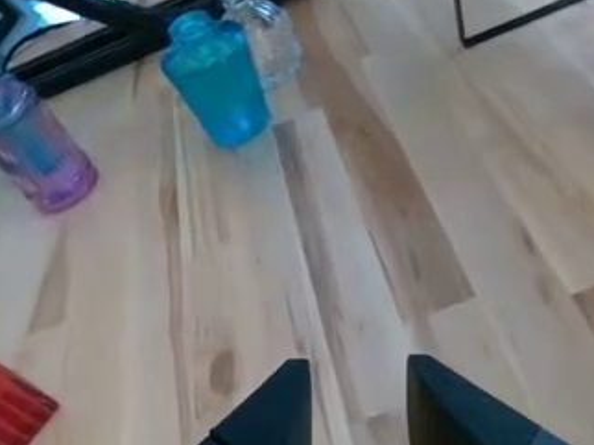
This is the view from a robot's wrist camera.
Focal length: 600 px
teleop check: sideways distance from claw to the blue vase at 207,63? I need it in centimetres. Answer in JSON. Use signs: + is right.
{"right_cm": -8.1}
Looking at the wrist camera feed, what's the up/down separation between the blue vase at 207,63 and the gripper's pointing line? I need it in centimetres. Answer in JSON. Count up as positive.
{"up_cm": 5.0}
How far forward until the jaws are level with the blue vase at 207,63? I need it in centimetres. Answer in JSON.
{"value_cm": 37.8}
